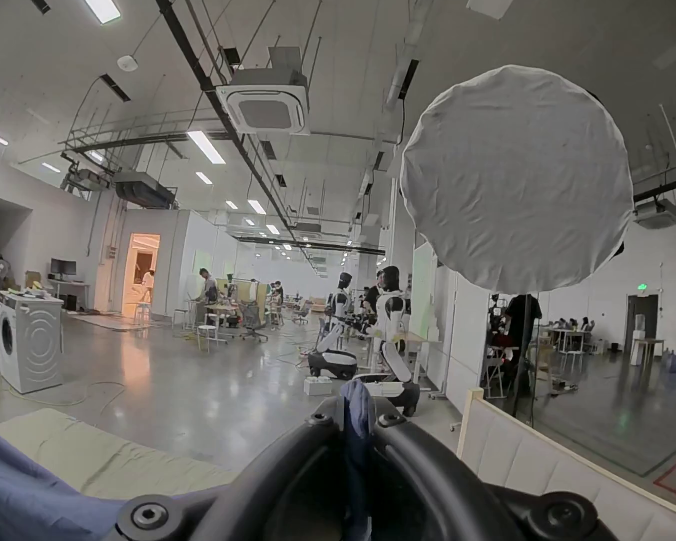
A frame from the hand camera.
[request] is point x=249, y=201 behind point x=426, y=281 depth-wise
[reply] yep
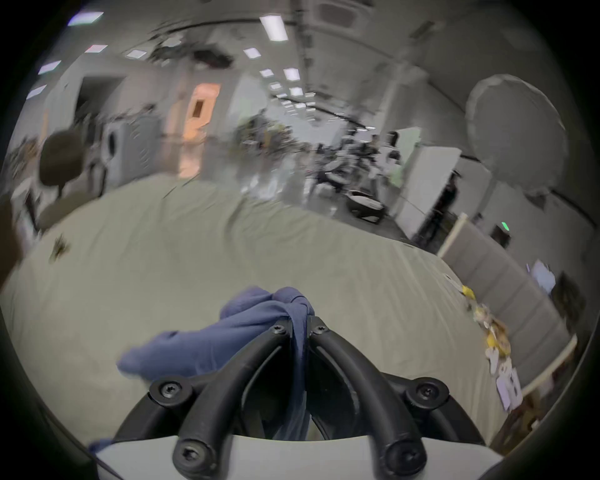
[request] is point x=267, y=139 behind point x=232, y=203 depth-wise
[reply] yep
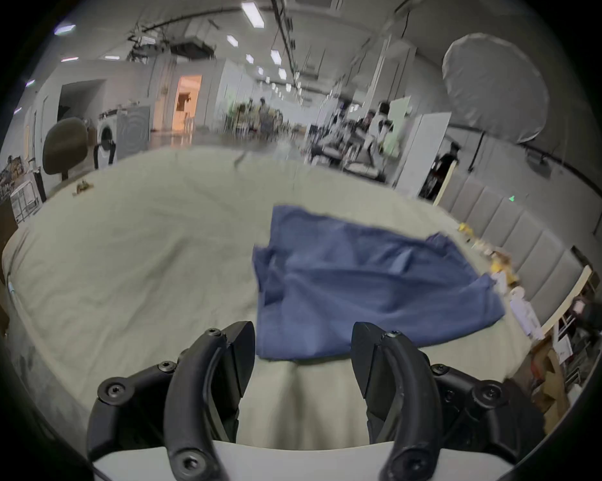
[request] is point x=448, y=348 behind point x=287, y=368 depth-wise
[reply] yep
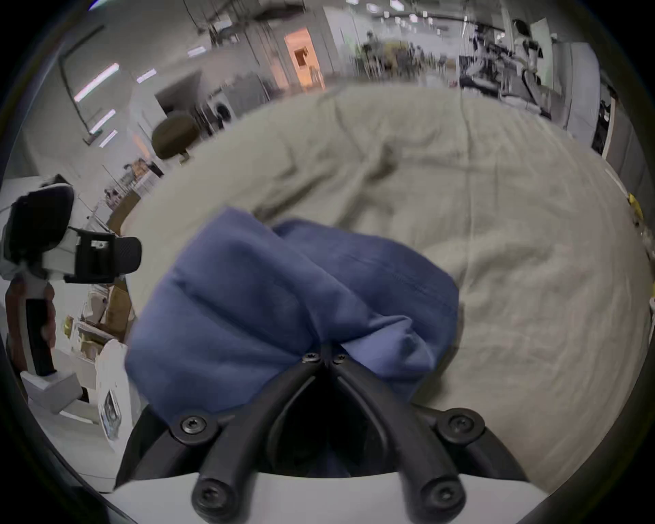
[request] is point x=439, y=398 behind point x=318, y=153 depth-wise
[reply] nope
